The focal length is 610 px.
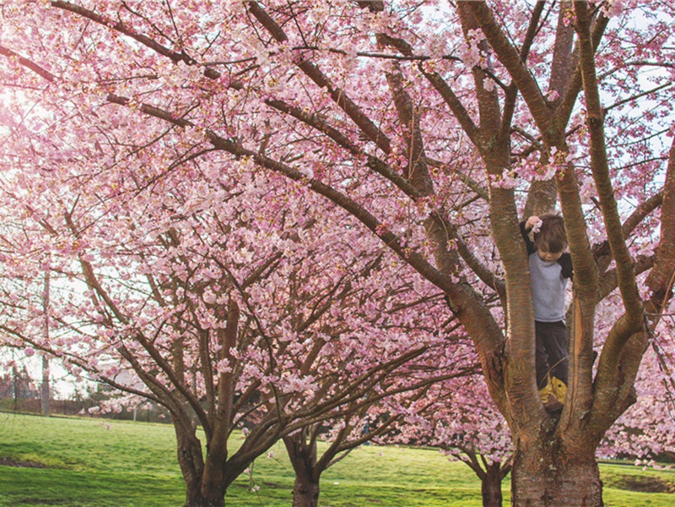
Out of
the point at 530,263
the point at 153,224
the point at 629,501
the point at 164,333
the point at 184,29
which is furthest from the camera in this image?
the point at 629,501

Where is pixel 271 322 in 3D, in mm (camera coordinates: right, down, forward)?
(-893, 927, 8172)

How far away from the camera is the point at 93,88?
471 cm

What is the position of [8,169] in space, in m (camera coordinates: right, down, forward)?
(-3.86, -0.98, 7.11)

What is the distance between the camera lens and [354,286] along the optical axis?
7844mm

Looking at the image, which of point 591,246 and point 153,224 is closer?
point 591,246

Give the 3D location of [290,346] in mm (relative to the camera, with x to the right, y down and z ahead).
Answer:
(-644, 1270, 8336)

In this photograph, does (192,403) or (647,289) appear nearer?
(647,289)

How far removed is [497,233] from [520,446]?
4.92 feet

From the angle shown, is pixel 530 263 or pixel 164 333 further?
pixel 164 333

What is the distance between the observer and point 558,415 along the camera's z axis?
4273 mm

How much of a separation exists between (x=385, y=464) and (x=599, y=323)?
21.6 meters

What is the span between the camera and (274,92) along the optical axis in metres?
4.85

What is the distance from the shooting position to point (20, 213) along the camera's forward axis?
752cm

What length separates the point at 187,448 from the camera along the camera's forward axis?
27.1 feet

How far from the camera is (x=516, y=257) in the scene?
14.3 ft

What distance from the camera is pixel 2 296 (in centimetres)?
870

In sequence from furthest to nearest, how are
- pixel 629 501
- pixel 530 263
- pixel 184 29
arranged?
pixel 629 501
pixel 184 29
pixel 530 263

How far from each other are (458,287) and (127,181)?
5.05 m

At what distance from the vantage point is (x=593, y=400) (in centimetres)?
405

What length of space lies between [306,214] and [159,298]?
2.61 m

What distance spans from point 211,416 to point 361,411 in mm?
3692

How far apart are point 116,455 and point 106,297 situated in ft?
56.5
